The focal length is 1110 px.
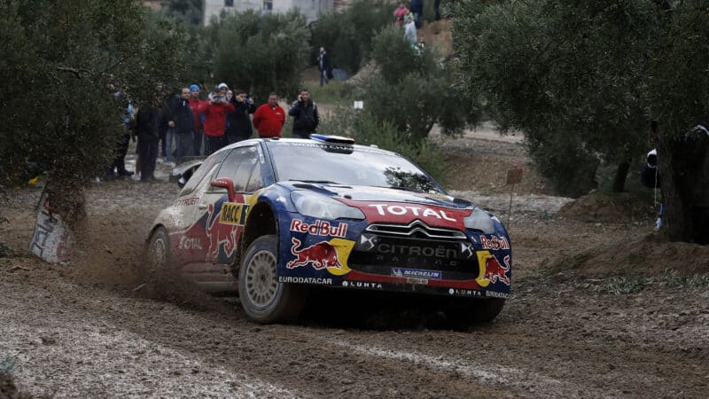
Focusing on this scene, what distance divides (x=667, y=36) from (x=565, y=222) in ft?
35.1

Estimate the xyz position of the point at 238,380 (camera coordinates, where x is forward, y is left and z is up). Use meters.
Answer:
(6.46, 0.67, -1.06)

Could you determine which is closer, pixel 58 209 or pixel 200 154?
pixel 58 209

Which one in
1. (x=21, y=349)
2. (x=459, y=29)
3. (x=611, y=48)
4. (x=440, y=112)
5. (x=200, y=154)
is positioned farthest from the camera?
(x=440, y=112)

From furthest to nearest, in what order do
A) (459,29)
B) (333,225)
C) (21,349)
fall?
1. (459,29)
2. (333,225)
3. (21,349)

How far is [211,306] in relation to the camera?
9977 millimetres

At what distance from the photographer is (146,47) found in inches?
538

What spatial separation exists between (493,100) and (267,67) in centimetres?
2619

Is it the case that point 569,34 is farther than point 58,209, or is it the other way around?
point 58,209

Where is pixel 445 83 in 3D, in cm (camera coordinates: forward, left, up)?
(3419, -280, 356)

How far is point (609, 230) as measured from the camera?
18.6 meters

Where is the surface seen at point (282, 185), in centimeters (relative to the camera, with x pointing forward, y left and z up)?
(930, 61, 12)

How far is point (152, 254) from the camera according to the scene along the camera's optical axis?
11648 mm

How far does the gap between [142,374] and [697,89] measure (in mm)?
5179

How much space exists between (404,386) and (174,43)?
27.7ft

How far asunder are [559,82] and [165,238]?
4295 mm

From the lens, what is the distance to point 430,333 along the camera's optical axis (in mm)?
8688

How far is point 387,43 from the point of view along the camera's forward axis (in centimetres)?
3741

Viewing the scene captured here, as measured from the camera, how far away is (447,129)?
117 feet

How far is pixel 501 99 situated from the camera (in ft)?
39.2

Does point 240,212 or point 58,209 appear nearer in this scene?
point 240,212

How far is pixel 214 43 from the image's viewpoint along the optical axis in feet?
140

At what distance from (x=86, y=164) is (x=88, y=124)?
515 mm
